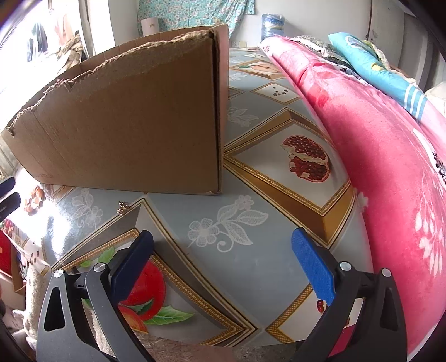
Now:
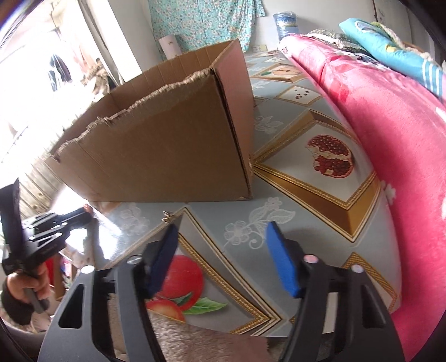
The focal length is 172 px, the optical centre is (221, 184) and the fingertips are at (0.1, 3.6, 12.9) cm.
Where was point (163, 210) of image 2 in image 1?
[119, 200]
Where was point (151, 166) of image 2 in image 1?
[109, 146]
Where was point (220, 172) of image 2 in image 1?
[191, 160]
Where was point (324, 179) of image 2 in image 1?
[300, 181]
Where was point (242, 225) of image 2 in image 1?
[209, 224]
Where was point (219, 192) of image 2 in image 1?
[184, 184]
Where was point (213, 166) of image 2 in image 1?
[183, 153]
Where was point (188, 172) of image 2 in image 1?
[151, 157]
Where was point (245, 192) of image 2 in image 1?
[214, 186]
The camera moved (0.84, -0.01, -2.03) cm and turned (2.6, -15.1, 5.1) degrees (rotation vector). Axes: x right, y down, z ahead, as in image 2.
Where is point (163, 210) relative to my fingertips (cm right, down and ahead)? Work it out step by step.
In image 1: (119, 200)
Lens distortion: too large to triangulate
Estimated depth ≈ 17.4 cm
Right of the camera ≈ -6.1 cm
Down from the camera ≈ 2.8 cm
Offset = (right, down, depth) - fingertips = (-6.1, 2.8, 17.4) - (0.1, 3.6, 12.9) = (-6.2, -0.8, 4.5) cm
Between the fingers? no
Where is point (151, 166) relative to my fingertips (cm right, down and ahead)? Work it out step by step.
In image 1: (109, 146)
Lens distortion: too large to triangulate
Estimated depth ≈ 13.0 cm
Right of the camera ≈ -5.6 cm
Down from the camera ≈ -1.4 cm
Offset = (right, down, depth) - fingertips = (-5.6, -1.4, 13.0) - (0.1, 3.6, 12.9) = (-5.7, -5.0, 0.1) cm
Between the fingers? no
